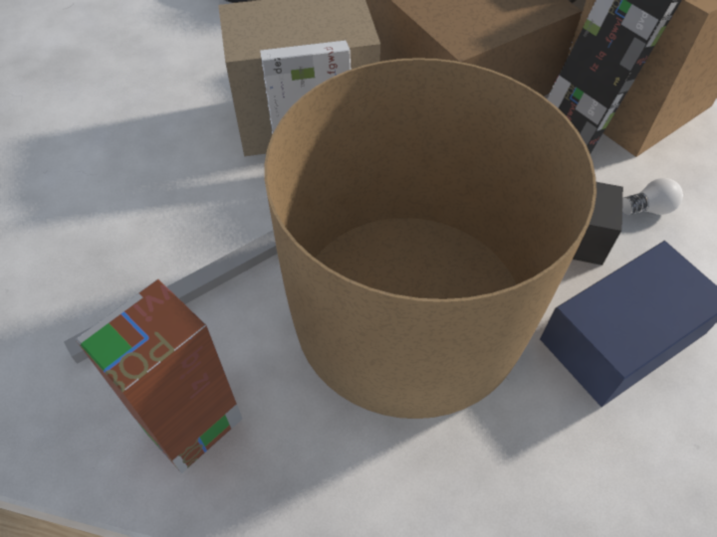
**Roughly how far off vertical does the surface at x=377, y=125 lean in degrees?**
1

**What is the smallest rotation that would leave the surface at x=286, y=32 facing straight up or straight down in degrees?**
0

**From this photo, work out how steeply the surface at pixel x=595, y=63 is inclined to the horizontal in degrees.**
73

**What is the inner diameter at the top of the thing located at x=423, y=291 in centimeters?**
14

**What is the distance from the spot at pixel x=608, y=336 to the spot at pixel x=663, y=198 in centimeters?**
12

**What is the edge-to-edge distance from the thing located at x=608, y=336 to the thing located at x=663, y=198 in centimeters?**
4

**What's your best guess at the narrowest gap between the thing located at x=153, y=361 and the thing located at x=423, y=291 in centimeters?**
4

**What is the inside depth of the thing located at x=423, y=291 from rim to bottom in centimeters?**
12

